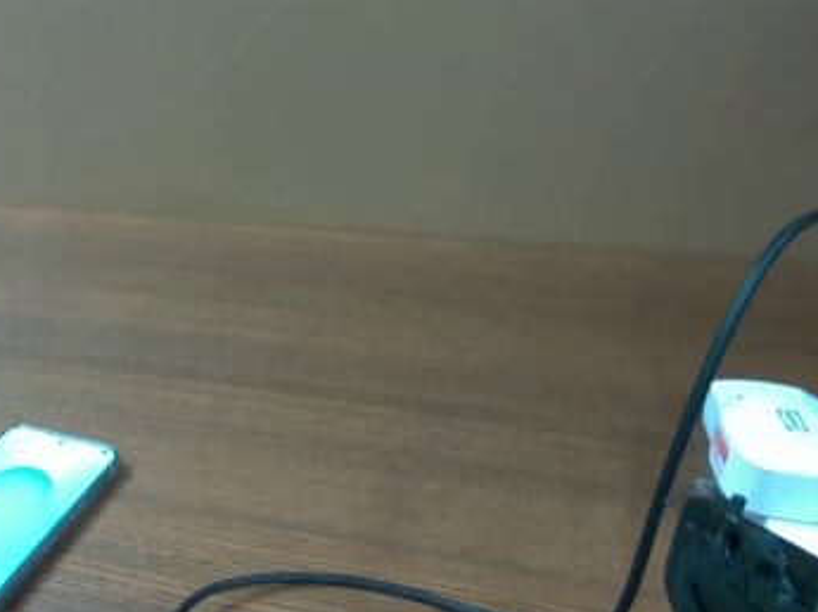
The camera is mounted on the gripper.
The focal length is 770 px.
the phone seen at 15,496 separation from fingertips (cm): 30.3
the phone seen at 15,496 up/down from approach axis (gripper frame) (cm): down 18.1
